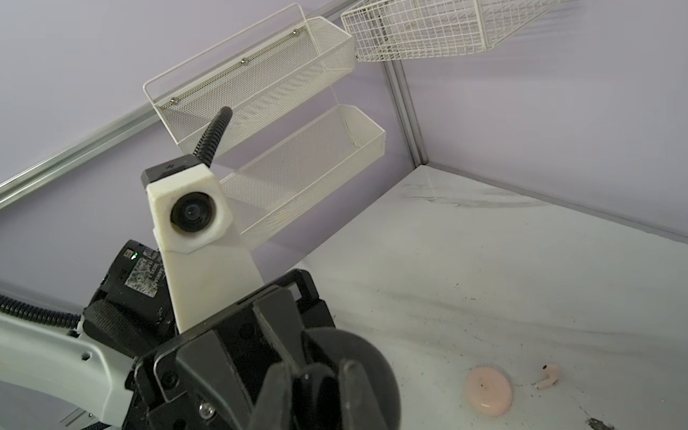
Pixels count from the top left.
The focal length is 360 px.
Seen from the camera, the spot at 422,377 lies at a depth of 50 centimetres.
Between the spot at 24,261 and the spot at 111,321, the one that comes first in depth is the spot at 111,321.
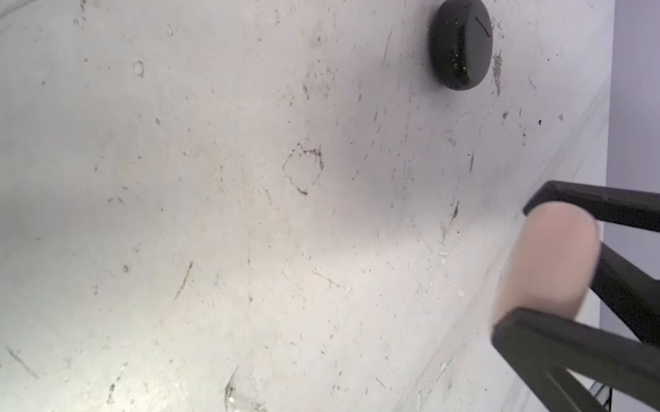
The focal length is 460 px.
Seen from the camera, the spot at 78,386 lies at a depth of 13 centimetres.
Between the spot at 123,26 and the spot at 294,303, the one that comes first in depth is the spot at 123,26.
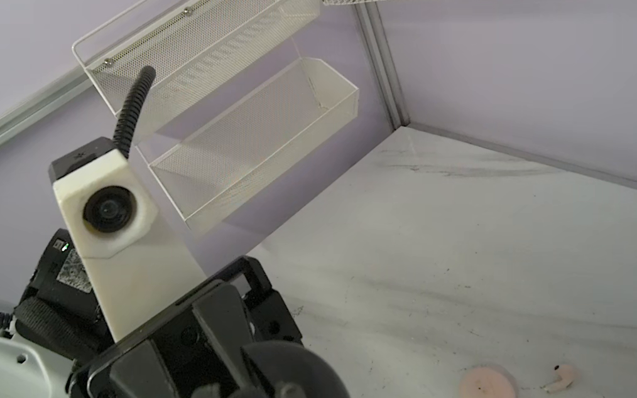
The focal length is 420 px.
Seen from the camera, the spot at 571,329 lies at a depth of 50 centimetres.
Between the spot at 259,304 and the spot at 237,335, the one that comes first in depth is the spot at 237,335.
